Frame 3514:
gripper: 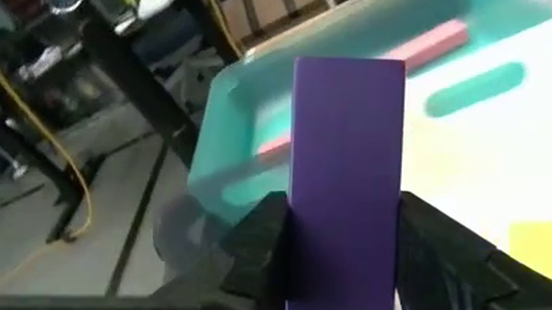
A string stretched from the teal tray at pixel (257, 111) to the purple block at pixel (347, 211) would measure 0.375 m.
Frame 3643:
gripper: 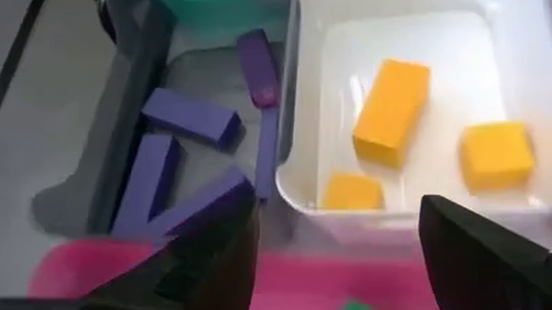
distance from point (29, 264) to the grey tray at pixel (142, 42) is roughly 1.176 m
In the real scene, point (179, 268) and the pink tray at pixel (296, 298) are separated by 0.208 m, point to point.
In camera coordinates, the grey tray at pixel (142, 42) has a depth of 0.349 m.
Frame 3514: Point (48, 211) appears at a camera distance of 2.644 m.
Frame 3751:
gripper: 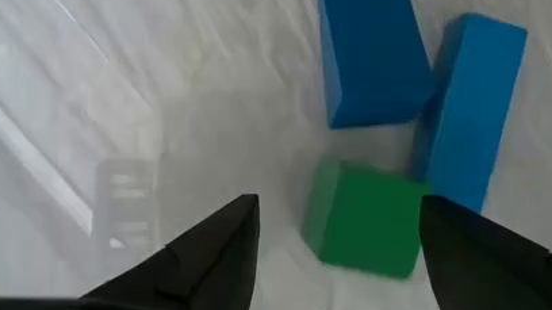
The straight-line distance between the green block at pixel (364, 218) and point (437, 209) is 0.035 m.
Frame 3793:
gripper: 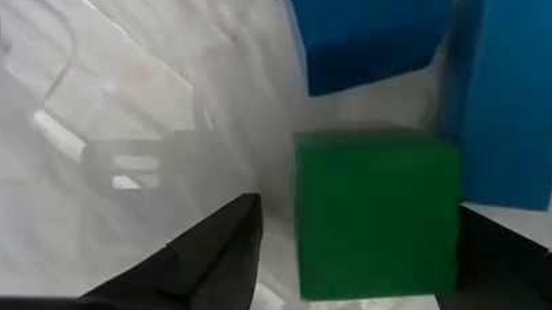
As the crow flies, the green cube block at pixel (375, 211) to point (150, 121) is 0.059 m.
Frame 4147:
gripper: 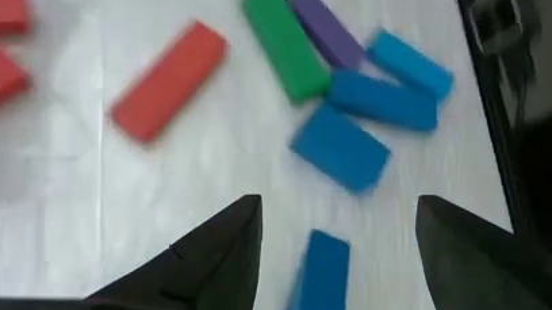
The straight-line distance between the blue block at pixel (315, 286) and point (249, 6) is 0.199 m.
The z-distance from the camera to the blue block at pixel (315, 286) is 0.263 m.
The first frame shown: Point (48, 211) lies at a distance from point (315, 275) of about 2.909 m.
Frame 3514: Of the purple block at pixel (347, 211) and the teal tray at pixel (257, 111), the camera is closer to the purple block.
